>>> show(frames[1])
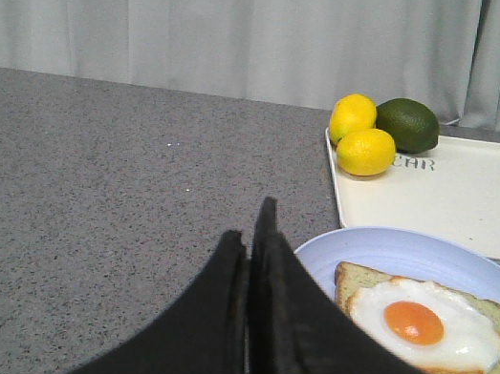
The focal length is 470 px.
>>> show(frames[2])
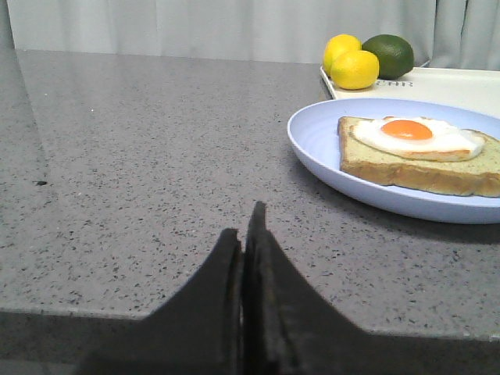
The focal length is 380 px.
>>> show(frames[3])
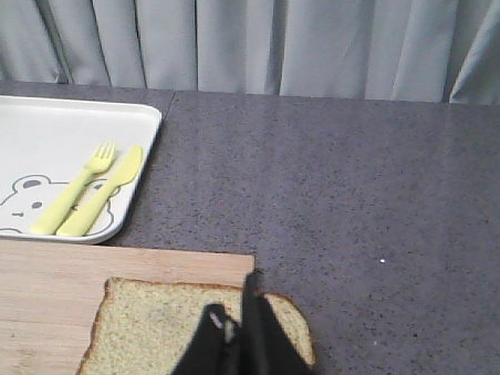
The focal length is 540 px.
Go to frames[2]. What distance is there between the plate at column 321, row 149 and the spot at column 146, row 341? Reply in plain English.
roughly 318 millimetres
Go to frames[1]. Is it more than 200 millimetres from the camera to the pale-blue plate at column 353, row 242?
yes
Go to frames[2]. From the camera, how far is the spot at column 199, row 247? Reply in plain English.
The depth is 236 millimetres.
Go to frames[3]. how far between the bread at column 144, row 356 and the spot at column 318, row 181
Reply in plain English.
Looks like 289 millimetres.
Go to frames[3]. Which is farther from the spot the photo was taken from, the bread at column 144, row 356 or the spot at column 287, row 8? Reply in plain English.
The spot at column 287, row 8, by depth.
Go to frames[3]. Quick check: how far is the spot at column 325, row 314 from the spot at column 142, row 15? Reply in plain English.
Around 467 millimetres, point to point.
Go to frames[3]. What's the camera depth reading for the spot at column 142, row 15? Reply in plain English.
Somewhere near 697 millimetres.
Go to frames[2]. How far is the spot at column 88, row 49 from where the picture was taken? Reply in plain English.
About 771 millimetres from the camera.
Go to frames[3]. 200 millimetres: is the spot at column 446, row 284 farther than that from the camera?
yes
